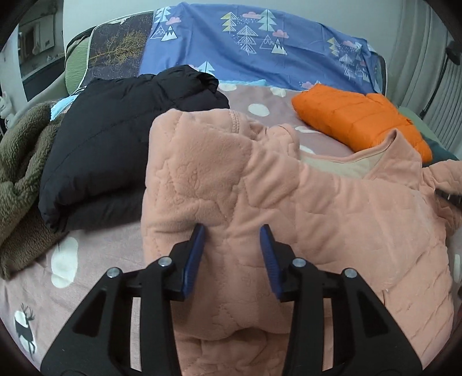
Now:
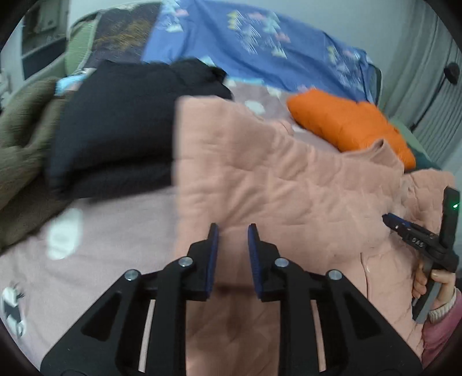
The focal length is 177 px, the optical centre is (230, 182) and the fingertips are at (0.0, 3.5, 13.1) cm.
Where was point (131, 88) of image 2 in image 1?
[117, 107]
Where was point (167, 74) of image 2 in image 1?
[153, 89]
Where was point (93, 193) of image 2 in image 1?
[88, 224]
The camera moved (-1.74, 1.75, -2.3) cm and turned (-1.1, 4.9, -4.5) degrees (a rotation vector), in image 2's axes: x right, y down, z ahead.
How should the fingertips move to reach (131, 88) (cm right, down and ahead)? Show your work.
Same point in image 1: (117, 107)
Lens distortion: too large to triangulate
Depth by eye ≈ 16.1 cm
Right of the camera ≈ -11.6 cm
Down from the camera ≈ -11.0 cm
From the fingertips = (right, down, depth) − fingertips = (-11.6, -11.0, 16.1) − (0.0, 3.5, 13.1) = (-11.6, -14.5, 3.0) cm
Between the fingers? no
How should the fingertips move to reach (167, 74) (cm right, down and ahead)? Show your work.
Same point in image 1: (153, 89)
Lens distortion: large, but it has little effect on this depth
Corrected for the turn = (153, 89) rotated by (1.1, -4.9, 4.5) degrees = (142, 74)
Shift in x = 142 − 167 = -25 px
Pixels from centre = 142 − 230 = -88 px
Depth = (focal length × move right − pixels from centre × move ahead) / shift = (177 × (-1.74) − (-88) × (-2.3)) / (-25) = (-307.98 − 202.4) / (-25) = -510.38 / (-25) = 20.4 cm
Right of the camera ≈ -8.9 cm
Down from the camera ≈ -15.2 cm
From the fingertips = (right, down, depth) − fingertips = (-8.9, -15.2, 20.4) − (0.0, 3.5, 13.1) = (-8.9, -18.7, 7.3) cm
Between the fingers? no
